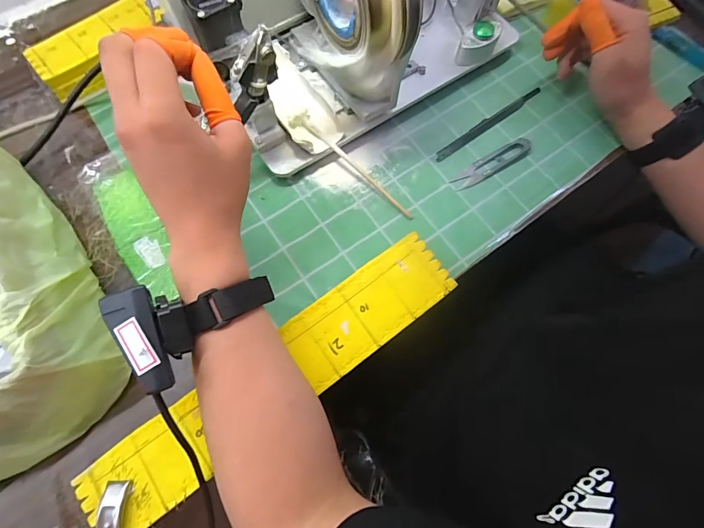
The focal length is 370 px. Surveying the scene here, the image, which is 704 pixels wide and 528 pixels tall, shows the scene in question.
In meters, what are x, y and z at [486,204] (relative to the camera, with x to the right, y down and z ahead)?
(0.145, -0.064, 0.400)

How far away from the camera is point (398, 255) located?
1.155 ft

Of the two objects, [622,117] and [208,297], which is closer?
[208,297]

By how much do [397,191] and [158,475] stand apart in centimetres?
33.4

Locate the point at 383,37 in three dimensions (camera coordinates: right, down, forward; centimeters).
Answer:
(2.5, -17.9, 29.6)

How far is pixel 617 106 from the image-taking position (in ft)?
1.290

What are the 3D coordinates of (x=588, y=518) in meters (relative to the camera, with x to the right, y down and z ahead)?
(0.124, 0.134, 0.196)

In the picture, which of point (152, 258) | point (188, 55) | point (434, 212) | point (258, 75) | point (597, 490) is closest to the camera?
point (597, 490)

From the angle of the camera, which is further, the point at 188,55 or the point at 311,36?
the point at 311,36

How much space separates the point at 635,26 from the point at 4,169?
1.963 ft

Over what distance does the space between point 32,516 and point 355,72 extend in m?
0.445

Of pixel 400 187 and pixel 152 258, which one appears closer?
pixel 152 258

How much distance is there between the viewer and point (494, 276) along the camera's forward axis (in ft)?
1.513

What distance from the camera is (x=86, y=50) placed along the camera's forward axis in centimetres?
40.9

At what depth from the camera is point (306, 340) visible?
32.5 centimetres

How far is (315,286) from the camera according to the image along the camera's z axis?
14.51 inches

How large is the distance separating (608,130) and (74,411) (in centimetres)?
59.8

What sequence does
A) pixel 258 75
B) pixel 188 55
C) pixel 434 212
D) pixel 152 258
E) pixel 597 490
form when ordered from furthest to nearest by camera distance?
pixel 434 212 > pixel 152 258 > pixel 258 75 > pixel 188 55 > pixel 597 490

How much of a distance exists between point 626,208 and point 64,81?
716 mm

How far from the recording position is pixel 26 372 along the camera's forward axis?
247 millimetres

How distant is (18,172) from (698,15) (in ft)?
2.628

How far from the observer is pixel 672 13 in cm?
47.1

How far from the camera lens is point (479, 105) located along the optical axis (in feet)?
1.438
